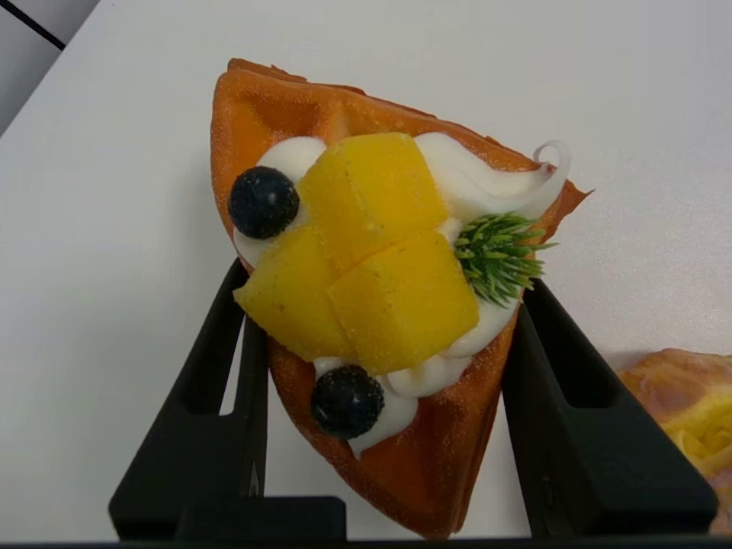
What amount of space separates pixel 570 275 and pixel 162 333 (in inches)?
5.88

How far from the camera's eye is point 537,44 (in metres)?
0.178

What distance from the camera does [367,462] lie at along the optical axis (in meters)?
0.104

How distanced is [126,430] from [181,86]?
0.449ft

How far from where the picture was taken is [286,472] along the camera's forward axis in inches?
6.83

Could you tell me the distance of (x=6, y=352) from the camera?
19.2 centimetres

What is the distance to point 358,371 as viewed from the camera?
0.092 metres

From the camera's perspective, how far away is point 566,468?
0.260ft

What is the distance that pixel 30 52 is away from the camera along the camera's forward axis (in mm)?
197

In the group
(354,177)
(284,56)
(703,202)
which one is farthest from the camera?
(284,56)

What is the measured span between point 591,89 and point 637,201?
0.042 metres

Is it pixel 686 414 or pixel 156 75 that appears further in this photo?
pixel 156 75

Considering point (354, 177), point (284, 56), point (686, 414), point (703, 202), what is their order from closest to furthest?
point (354, 177) → point (686, 414) → point (703, 202) → point (284, 56)

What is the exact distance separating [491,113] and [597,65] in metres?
0.039

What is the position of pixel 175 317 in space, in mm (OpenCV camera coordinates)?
(-73, 17, 185)

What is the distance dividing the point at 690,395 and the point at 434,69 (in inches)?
5.20

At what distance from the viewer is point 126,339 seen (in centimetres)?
18.6

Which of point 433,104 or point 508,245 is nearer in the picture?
point 508,245

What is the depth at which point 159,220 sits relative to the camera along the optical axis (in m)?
0.189

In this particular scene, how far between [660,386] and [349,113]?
0.103 metres

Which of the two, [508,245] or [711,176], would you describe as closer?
[508,245]

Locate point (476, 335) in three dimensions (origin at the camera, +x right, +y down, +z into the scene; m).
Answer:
(0.021, 0.012, 0.095)

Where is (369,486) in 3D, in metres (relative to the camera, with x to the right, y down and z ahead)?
(0.001, 0.046, 0.106)
